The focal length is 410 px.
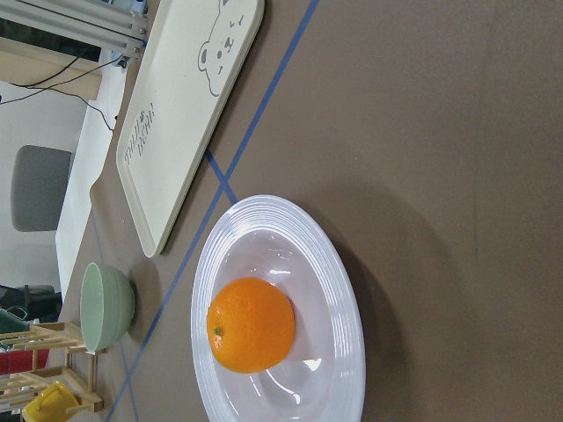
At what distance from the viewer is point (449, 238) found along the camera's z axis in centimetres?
23.6

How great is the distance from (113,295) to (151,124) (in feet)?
0.85

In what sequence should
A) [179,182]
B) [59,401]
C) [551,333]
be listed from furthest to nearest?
[59,401]
[179,182]
[551,333]

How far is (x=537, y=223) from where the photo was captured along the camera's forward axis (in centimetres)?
20.0

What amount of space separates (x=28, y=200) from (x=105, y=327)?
1.83 meters

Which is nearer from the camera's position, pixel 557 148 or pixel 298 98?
pixel 557 148

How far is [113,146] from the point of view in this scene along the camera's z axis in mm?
774

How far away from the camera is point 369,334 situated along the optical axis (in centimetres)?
27.6

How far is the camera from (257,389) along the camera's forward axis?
13.48 inches

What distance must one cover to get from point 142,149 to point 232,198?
0.29 meters

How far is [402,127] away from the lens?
266mm

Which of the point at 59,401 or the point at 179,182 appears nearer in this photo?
the point at 179,182

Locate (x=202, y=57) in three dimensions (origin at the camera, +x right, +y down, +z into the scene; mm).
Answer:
(-97, -186, 496)

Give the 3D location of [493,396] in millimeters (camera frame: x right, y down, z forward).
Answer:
(111, 98, 211)

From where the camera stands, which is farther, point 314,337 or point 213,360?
point 213,360

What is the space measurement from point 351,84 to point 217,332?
0.699 feet

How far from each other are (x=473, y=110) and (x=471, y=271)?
0.297 feet

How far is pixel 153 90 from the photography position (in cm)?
62.0

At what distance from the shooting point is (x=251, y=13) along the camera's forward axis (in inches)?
16.36

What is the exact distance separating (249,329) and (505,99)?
22.0cm

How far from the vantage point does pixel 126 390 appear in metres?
0.64

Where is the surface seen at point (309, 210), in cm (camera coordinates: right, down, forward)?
(2.2, 0.1, 33.1)

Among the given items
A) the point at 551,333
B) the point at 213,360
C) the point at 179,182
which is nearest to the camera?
the point at 551,333
